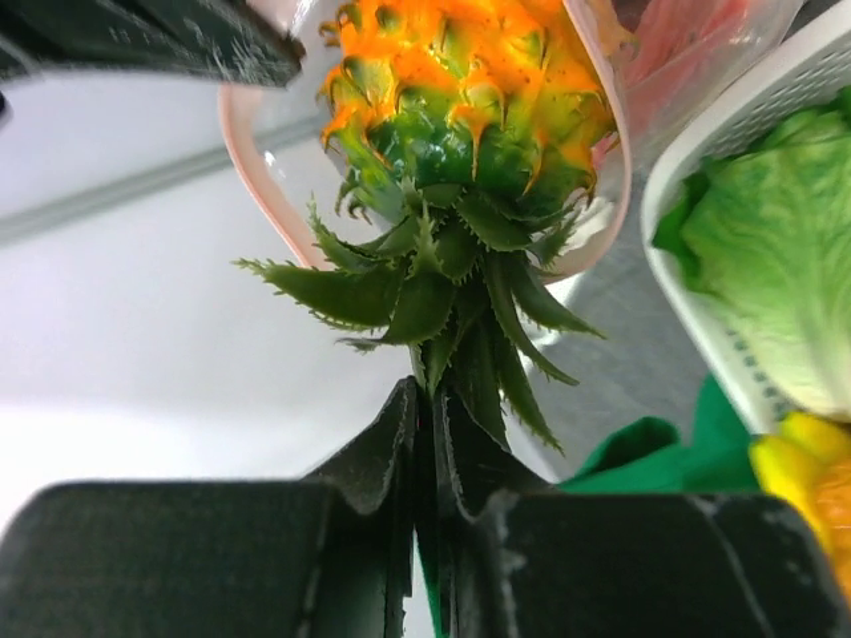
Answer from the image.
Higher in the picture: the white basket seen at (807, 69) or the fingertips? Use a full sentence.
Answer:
In the picture, the white basket seen at (807, 69) appears higher than the fingertips.
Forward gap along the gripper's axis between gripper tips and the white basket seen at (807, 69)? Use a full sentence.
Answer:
In the gripper's forward direction, the gap from the tips to the white basket seen at (807, 69) measures 6.1 inches.
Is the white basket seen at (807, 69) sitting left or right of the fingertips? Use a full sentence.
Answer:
Measured against the claw, the white basket seen at (807, 69) lies right.
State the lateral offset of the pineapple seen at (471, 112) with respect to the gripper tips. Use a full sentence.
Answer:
The left/right displacement of the pineapple seen at (471, 112) relative to the tool tip is 0.5 inches to the right.
